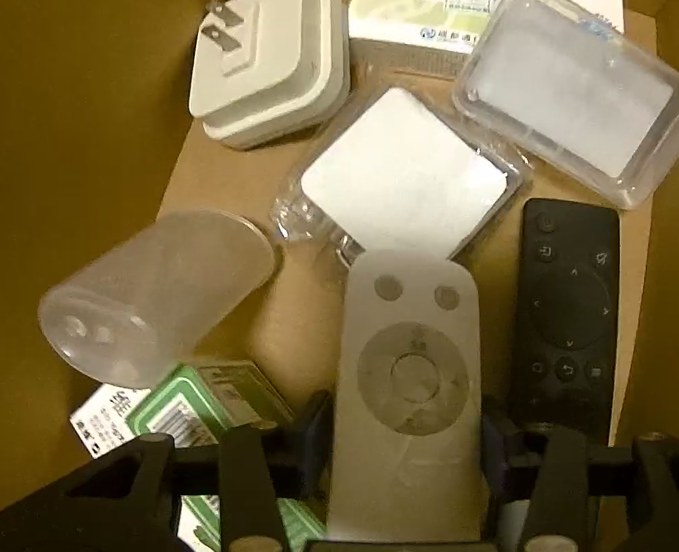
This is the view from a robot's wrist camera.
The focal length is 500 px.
**depth from camera for the slim black remote at (569, 310)
In cm, please. Reply in plain English.**
Depth: 16.1 centimetres.

**How far into the scene is the spot at (452, 21), counting from the camera, in cm? Reply in plain English.**
I'd estimate 17.6 centimetres.

**Work out how far the spot at (318, 363) is from the spot at (310, 71). In cm, please. Reply in plain English.**
I get 10.3 centimetres.

